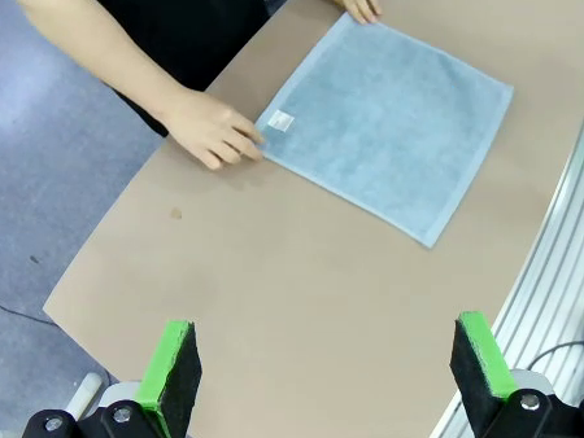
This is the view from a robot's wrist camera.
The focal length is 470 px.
Query: narrower than 200 mm, the light blue-grey towel? Answer in JSON.
Result: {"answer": false}
